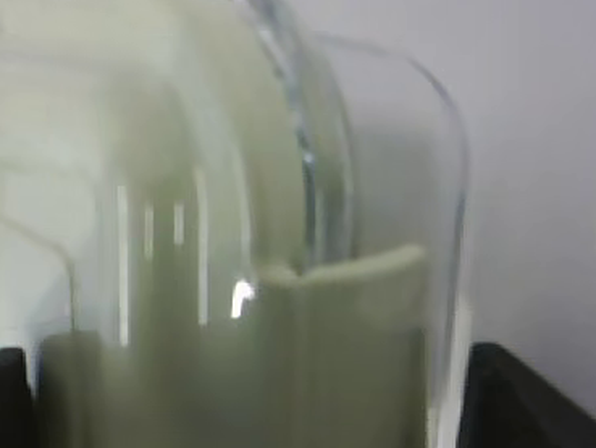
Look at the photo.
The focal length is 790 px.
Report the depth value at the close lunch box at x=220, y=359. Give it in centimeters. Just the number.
8.6
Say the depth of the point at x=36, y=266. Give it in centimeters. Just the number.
10.6
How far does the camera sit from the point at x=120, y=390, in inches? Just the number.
3.7
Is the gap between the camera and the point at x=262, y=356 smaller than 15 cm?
yes
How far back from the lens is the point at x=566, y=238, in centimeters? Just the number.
11.8
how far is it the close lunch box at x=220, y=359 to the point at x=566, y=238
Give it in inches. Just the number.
2.3
